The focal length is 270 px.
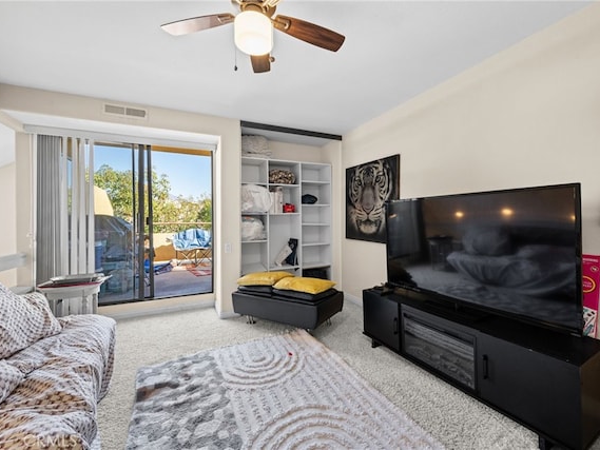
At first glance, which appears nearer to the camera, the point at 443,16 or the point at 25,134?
the point at 443,16

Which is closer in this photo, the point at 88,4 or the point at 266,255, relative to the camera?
the point at 88,4

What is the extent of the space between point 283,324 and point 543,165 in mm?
2681

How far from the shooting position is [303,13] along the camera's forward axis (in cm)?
169

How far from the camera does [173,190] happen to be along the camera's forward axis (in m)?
3.85

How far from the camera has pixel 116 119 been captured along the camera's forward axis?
2.98m

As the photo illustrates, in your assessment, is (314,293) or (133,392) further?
(314,293)

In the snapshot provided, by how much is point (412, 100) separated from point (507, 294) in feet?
6.96

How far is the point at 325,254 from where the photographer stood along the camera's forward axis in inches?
174

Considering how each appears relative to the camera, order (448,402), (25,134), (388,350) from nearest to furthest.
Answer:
1. (448,402)
2. (388,350)
3. (25,134)

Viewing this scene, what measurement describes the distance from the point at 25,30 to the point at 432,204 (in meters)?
3.13

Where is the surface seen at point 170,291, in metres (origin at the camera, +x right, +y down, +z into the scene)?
(-1.89, 0.98, 4.08)

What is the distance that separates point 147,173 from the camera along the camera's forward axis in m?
3.62

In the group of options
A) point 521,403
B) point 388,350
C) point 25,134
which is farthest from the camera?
point 25,134

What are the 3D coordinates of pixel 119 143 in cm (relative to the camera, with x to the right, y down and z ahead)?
(-223, -101, 349)

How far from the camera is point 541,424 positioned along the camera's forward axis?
4.52ft

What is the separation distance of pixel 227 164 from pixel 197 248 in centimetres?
189

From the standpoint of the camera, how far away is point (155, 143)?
11.7ft

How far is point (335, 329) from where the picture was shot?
2.95 meters

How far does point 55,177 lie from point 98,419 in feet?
8.88

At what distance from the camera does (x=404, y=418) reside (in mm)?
1601

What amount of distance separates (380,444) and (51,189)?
3968mm

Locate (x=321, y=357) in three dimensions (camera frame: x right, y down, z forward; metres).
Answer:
(0.19, 1.16, 2.36)
